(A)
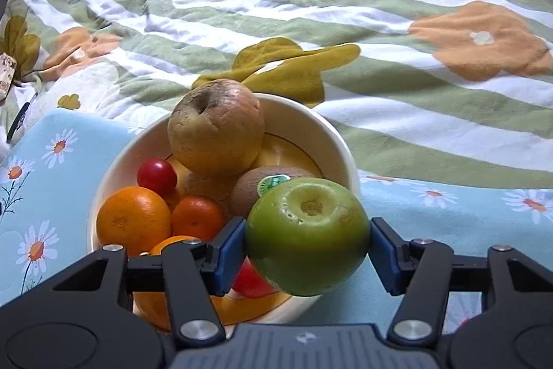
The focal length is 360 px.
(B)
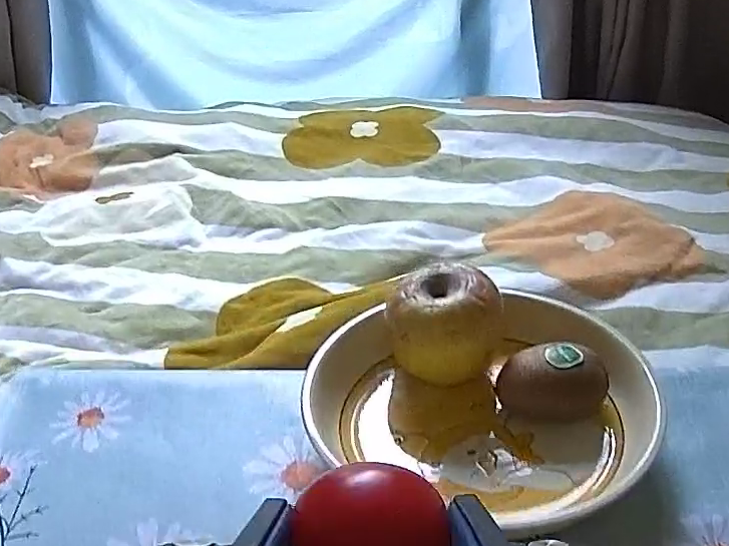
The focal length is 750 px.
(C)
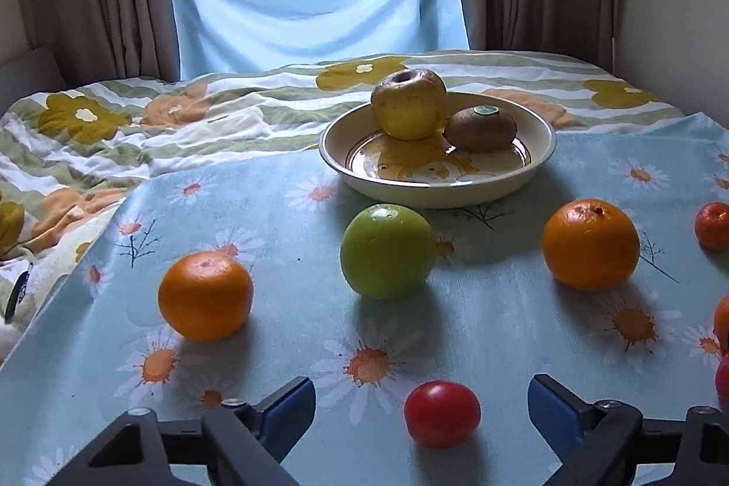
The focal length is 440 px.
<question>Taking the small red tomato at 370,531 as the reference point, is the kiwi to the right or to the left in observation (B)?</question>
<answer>Right.</answer>
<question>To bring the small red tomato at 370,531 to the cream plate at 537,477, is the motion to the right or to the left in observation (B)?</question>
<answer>Right.</answer>
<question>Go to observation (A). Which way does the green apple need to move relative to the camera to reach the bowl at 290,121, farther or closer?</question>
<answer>Farther.</answer>
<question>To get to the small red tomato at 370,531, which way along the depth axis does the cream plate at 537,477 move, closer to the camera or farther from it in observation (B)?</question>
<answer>Closer.</answer>
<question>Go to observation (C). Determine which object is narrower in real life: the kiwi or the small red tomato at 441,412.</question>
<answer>The small red tomato.</answer>
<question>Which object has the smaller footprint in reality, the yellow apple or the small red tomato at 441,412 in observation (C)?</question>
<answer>The small red tomato.</answer>
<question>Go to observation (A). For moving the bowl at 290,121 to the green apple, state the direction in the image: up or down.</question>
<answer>Down.</answer>
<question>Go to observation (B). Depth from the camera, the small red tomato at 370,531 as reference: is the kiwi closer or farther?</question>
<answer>Farther.</answer>
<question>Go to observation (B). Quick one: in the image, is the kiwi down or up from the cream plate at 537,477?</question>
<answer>Up.</answer>
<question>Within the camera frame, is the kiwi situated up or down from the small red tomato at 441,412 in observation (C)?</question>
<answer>Up.</answer>
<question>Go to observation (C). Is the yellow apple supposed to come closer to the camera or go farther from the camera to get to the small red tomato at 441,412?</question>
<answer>Closer.</answer>
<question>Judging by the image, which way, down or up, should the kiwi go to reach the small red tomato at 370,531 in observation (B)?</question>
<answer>Down.</answer>
